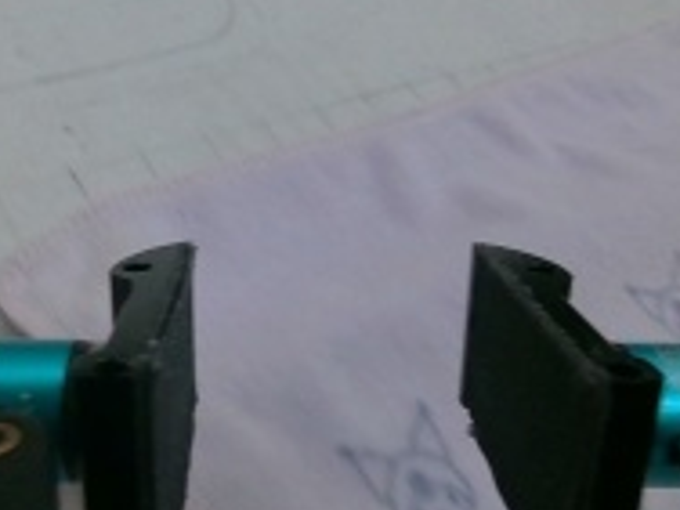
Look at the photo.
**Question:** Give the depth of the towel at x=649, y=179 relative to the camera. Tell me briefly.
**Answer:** The depth at the towel at x=649, y=179 is 276 mm.

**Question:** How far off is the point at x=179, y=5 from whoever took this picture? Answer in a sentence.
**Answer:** Seen from the camera, the point at x=179, y=5 lies at a depth of 243 mm.

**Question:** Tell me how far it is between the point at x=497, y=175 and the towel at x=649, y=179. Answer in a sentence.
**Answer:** The distance of the point at x=497, y=175 from the towel at x=649, y=179 is about 62 mm.

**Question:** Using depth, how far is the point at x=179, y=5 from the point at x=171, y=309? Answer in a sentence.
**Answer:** The direct distance between the point at x=179, y=5 and the point at x=171, y=309 works out to 181 mm.

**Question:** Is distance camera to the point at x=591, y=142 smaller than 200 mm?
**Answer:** No

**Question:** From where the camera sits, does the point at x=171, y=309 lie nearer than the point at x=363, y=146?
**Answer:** Yes

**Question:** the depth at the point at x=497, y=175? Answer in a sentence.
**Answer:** Relative to the camera, the point at x=497, y=175 sits at a depth of 247 mm.

